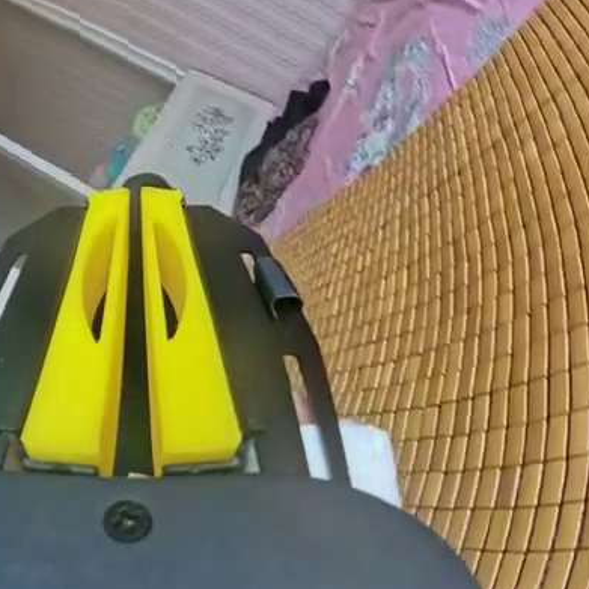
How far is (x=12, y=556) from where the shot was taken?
0.040 metres

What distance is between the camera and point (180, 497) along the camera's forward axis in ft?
0.171

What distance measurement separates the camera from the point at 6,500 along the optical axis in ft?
0.143

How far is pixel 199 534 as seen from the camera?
5.0 cm

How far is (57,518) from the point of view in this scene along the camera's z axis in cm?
4.5

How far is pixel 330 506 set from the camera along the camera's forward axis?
5.7 centimetres

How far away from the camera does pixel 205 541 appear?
0.050 meters

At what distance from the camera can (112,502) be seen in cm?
4.9
